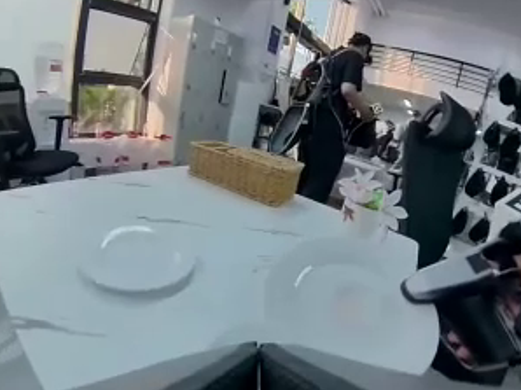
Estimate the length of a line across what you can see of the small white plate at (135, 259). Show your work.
Actual size ≈ 14.7 cm
Opposite edges: (86, 259), (193, 259)
Size in the image = 193 - 86 = 107 px
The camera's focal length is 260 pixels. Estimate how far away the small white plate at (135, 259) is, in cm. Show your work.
Distance from the camera = focal length * actual size / size in the image = 260 * 14.7 / 107 = 35.7 cm
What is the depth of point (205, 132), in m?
3.301
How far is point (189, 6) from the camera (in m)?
2.770
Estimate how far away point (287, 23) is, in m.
4.267
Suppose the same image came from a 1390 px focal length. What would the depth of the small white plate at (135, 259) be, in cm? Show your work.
Distance from the camera = focal length * actual size / size in the image = 1390 * 14.7 / 107 = 191.0 cm
